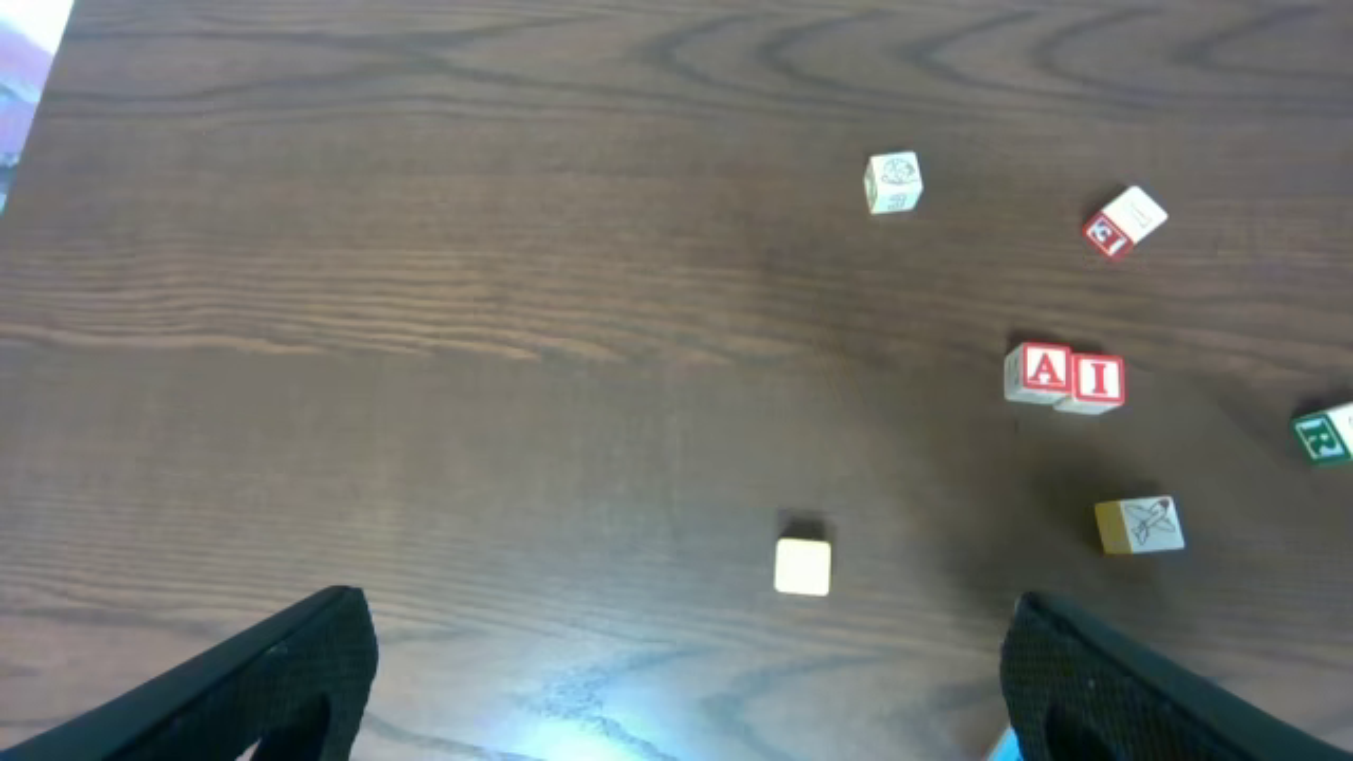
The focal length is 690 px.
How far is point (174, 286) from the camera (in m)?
0.517
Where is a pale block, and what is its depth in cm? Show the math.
Location: (800, 552)
Edge pixels: (777, 564), (830, 569)
Span in pixels = √((830 − 777)² + (569 − 564)²) = 53 px
Physical span ≈ 3.0 cm
Depth = focal length × physical span ÷ span in pixels = 690 × 3.0 ÷ 53 = 39.1 cm
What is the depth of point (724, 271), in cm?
48.2
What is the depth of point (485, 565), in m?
0.443
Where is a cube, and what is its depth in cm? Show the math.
Location: (895, 187)
Edge pixels: (890, 155), (896, 210)
Span in pixels = √((896 − 890)² + (210 − 155)²) = 55 px
Physical span ≈ 3.6 cm
Depth = focal length × physical span ÷ span in pixels = 690 × 3.6 ÷ 55 = 45.2 cm
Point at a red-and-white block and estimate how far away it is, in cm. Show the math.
Location: (1041, 360)
Edge pixels: (1038, 343), (1038, 402)
Span in pixels = 402 − 343 = 59 px
Physical span ≈ 3.7 cm
Depth = focal length × physical span ÷ span in pixels = 690 × 3.7 ÷ 59 = 43.3 cm
